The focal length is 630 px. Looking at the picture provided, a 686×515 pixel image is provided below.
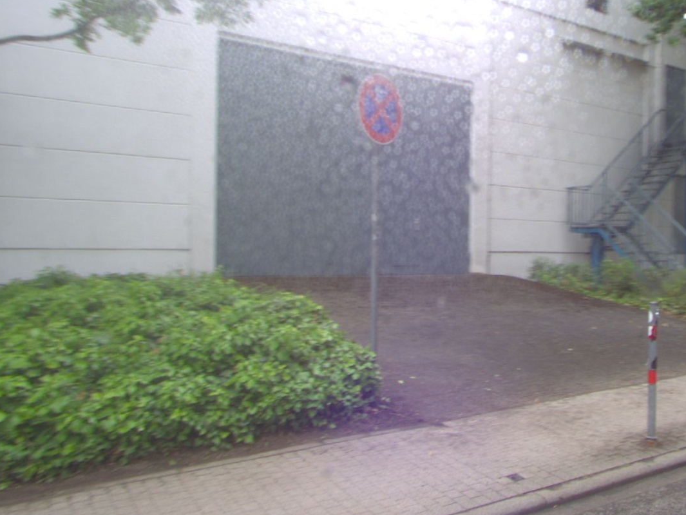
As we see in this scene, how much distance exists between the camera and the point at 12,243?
10340 millimetres

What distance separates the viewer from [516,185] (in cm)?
1490

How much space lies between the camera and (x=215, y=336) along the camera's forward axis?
192 inches

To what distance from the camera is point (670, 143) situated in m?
16.6

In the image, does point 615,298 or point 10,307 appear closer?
point 10,307

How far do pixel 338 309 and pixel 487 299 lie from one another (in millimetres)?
2915

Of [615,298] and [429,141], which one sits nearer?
[615,298]

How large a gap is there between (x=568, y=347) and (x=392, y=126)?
154 inches

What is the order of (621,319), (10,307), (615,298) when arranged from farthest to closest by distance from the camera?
(615,298)
(621,319)
(10,307)

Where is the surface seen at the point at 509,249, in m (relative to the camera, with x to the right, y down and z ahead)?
(4.01, -0.19, 14.83)

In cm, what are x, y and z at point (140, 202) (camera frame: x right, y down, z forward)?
(-335, -90, 1113)

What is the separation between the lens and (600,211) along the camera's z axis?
16.0m

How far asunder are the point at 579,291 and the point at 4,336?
10.4 m

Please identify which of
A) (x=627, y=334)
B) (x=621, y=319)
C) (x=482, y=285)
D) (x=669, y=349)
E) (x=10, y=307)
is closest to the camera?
(x=10, y=307)

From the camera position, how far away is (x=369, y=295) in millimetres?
10235

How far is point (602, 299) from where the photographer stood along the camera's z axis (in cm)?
1128

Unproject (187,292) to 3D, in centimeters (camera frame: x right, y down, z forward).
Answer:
(-174, 38, 748)

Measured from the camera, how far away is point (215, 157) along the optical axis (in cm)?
1156

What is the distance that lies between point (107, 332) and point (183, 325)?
569 mm

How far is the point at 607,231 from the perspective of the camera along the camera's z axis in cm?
1448

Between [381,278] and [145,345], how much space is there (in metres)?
7.41

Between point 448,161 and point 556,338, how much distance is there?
663cm

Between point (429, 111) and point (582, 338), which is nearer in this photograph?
point (582, 338)
